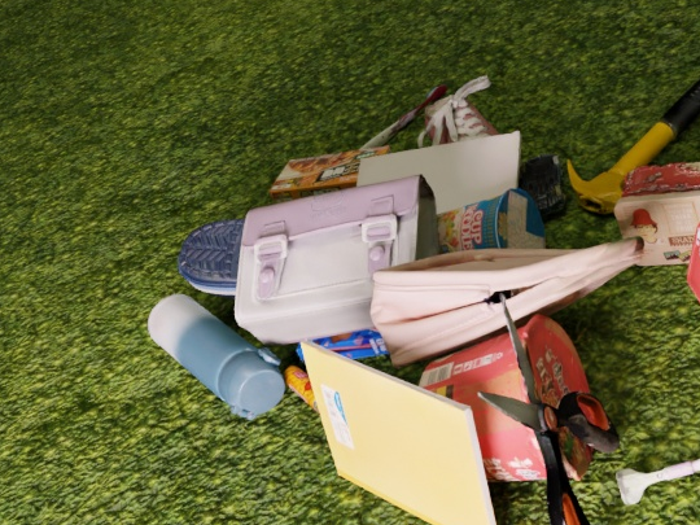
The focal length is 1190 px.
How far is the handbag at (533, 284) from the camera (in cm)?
105.9
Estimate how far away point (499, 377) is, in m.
0.94
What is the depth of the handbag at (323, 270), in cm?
120.7
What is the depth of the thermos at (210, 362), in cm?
125.4
